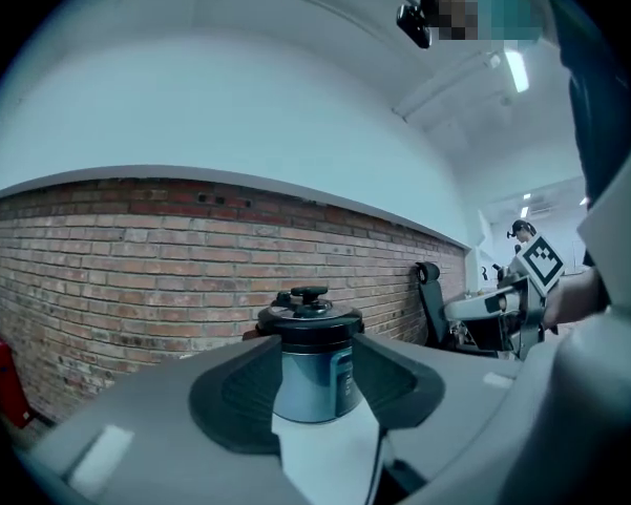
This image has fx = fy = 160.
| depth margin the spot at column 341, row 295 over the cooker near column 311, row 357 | 56.6 cm. |
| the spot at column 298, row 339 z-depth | 23.6 cm. |
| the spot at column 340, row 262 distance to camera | 82.1 cm. |
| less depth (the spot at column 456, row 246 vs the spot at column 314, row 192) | The spot at column 314, row 192. |
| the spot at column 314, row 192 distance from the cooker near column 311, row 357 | 62.4 cm. |
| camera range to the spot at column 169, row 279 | 46.0 cm. |
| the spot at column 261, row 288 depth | 62.1 cm. |
